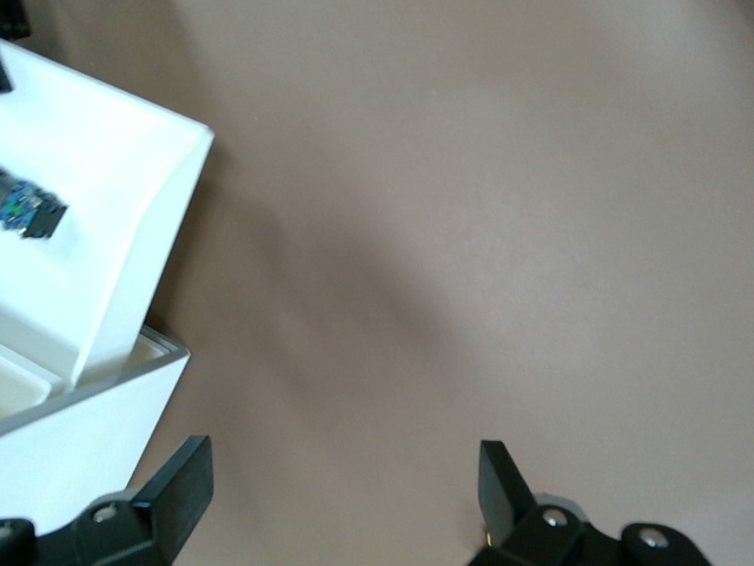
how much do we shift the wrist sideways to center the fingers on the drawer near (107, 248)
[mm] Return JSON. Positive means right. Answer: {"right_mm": -213}
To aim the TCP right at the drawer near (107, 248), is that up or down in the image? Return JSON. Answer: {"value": "up"}
